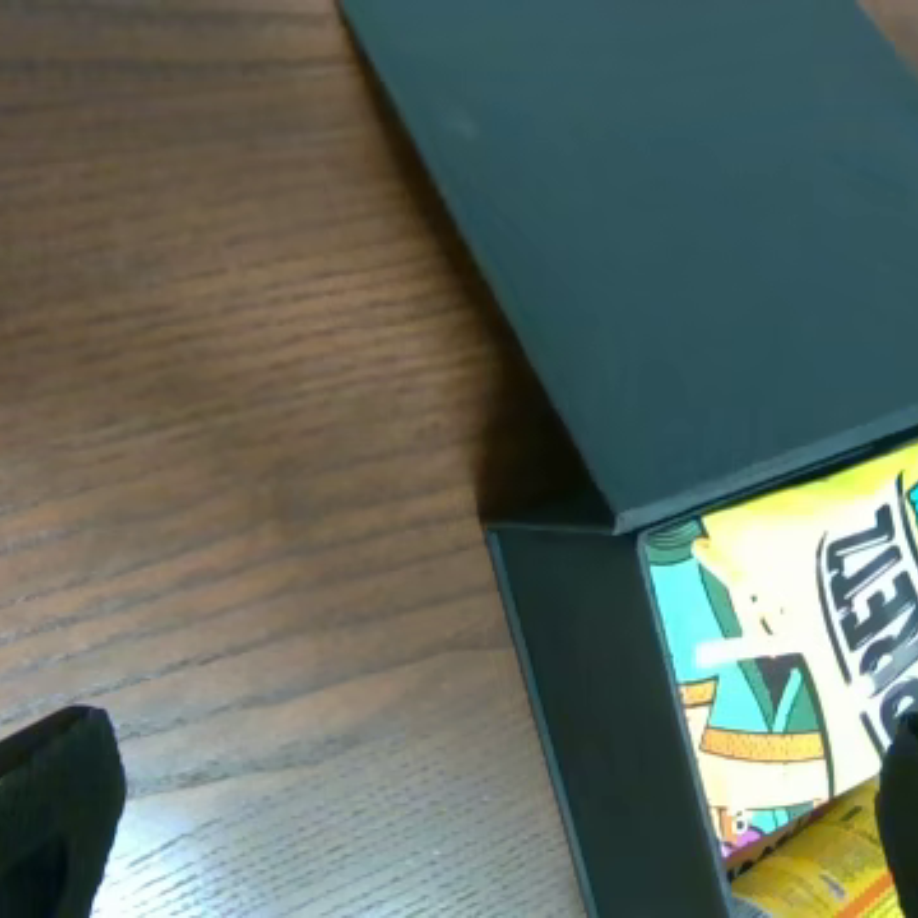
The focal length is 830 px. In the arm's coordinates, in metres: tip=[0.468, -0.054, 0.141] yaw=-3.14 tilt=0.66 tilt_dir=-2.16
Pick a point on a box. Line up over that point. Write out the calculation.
Box: pixel (789, 291)
Where the gripper would land: (277, 616)
Offset right in the image ≈ 0.124 m
Offset up in the image ≈ 0.090 m
Image right, in the arm's axes = (cos(yaw), sin(yaw)) = (cos(-3.14), sin(-3.14)) = (-1.000, -0.002)
Image up, in the arm's axes = (-sin(yaw), cos(yaw)) = (0.002, -1.000)
Move = offset right × image right + offset up × image up = 0.124 × (-1.000, -0.002) + 0.090 × (0.002, -1.000) = (-0.124, -0.090) m
New position = tip + move = (0.468, -0.054) + (-0.124, -0.090) = (0.344, -0.144) m
Distance to move = √((-0.124)² + (-0.090)²) = 0.153 m
Lined up before moving (within 0.02 m)? 0.153 ≥ 0.02, so no
